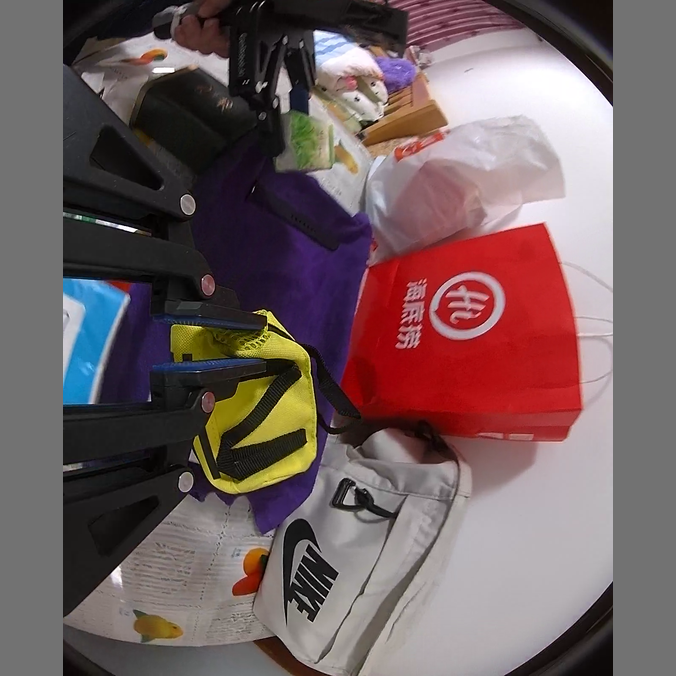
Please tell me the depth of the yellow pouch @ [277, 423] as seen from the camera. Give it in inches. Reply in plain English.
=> Roughly 5.1 in.
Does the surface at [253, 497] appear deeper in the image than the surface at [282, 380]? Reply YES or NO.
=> YES
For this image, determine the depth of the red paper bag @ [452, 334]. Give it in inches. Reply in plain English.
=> 9.4 in or so.
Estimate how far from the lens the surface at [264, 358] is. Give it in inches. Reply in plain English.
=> About 4.4 in.
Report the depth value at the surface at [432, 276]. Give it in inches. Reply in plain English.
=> 11.5 in from the camera.
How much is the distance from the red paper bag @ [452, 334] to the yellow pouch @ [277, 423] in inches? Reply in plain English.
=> Looks like 7.7 in.
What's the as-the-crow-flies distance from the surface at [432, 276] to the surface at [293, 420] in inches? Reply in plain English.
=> It's about 9.8 in.
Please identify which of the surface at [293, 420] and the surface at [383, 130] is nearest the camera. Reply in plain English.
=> The nearer one is the surface at [293, 420].
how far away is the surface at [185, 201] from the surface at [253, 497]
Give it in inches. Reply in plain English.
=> Just about 9.7 in.
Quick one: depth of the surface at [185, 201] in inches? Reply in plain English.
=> 2.3 in from the camera.
